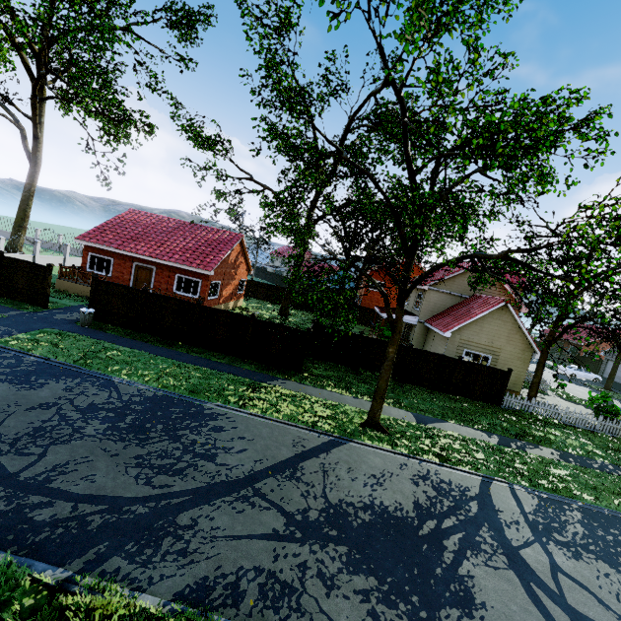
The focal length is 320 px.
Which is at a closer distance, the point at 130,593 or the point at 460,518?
the point at 130,593

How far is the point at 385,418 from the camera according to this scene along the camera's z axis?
14275mm

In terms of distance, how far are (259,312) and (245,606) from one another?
1034 inches

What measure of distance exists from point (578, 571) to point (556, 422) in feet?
43.4

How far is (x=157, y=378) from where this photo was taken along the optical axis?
43.1 feet

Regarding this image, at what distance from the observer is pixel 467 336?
2281 centimetres

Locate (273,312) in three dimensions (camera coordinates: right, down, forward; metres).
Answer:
(-3.91, 0.26, 33.50)

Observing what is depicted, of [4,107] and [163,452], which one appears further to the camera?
[4,107]

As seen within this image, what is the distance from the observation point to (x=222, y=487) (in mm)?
8092

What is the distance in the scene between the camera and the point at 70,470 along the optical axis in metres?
7.53

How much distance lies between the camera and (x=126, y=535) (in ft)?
20.6

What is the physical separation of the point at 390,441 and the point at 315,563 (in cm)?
659

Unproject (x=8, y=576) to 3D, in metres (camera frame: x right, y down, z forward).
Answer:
(-4.84, 4.26, 5.10)

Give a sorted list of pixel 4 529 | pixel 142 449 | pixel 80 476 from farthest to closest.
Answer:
1. pixel 142 449
2. pixel 80 476
3. pixel 4 529

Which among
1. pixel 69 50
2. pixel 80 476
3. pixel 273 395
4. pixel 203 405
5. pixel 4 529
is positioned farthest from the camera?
pixel 69 50

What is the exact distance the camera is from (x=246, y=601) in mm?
5614

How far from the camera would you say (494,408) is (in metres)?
18.8

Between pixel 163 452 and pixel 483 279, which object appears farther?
pixel 483 279

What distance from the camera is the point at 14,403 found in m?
9.46

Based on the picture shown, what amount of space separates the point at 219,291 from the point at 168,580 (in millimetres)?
22054

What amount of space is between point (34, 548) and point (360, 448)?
354 inches

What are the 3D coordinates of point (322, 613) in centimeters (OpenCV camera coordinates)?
(22, 546, 570)

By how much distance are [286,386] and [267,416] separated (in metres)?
3.07
